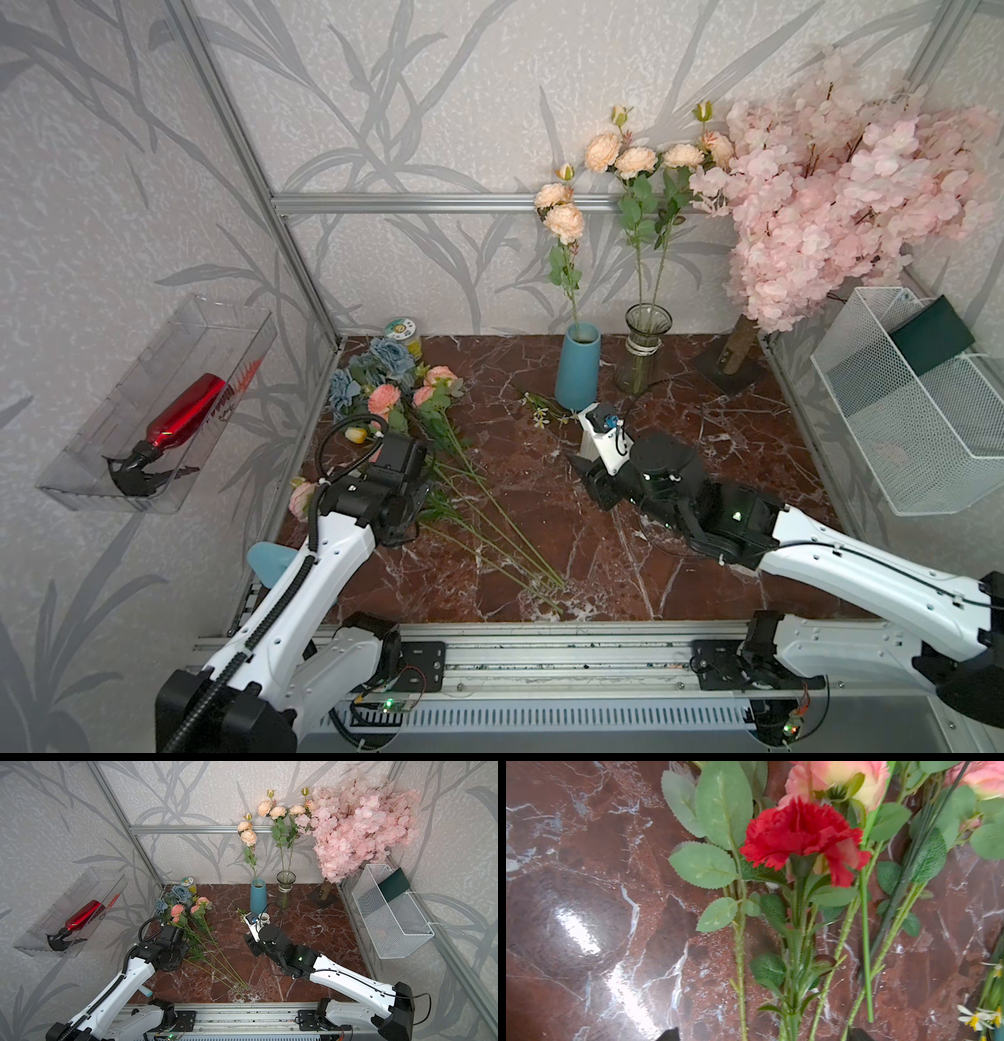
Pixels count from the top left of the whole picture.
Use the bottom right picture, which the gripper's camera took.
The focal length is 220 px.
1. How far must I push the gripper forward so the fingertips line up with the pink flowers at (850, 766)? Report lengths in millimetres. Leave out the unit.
114
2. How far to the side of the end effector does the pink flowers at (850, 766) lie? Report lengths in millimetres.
right 59
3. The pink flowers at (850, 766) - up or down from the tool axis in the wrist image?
up
